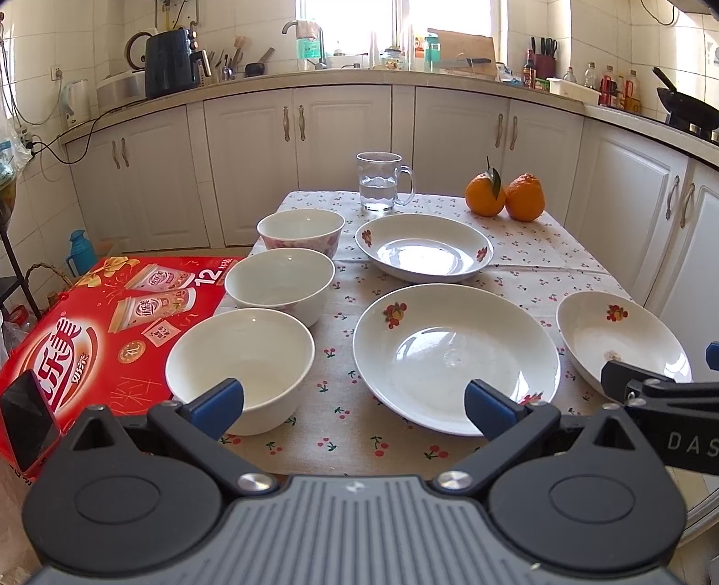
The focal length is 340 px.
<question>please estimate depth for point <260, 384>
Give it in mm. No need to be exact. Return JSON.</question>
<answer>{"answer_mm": 267}</answer>
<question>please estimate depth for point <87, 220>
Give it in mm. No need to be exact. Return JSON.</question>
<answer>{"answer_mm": 1359}</answer>
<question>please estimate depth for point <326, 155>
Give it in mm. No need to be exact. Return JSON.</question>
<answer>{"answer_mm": 1250}</answer>
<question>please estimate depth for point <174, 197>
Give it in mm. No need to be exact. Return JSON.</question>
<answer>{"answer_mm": 1327}</answer>
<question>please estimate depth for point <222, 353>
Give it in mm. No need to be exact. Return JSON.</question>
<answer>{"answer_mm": 259}</answer>
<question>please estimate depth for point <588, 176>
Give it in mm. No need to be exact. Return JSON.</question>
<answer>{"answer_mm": 1131}</answer>
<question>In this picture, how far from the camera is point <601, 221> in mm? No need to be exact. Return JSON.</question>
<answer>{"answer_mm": 1080}</answer>
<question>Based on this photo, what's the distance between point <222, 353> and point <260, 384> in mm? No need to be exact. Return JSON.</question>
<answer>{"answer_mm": 41}</answer>
